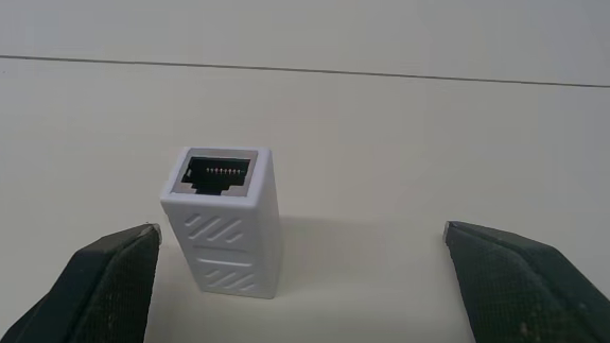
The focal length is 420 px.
width of the white coupler @ (x=222, y=221) ... 2.7 cm.
